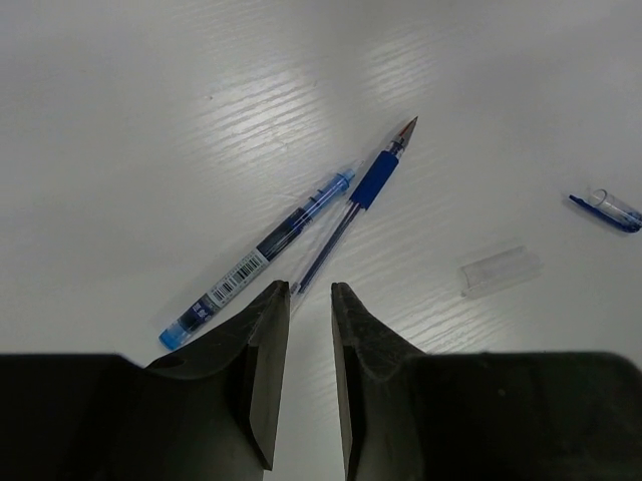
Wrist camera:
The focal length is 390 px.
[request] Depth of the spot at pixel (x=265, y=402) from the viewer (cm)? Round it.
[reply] ~10 cm.
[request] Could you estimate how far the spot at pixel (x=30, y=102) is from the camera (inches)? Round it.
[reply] ~7 in.
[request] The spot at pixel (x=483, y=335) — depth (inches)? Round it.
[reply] ~8 in.
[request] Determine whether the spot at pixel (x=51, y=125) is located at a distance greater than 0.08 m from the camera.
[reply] Yes.
